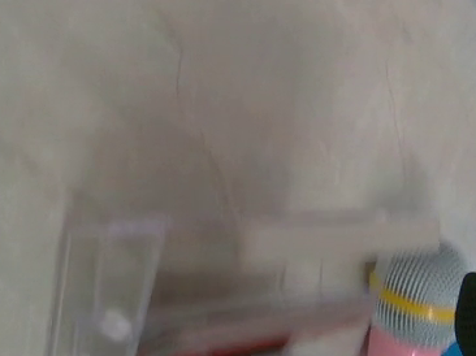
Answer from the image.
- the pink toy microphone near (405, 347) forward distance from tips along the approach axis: 102mm
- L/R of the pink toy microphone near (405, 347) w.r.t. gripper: right
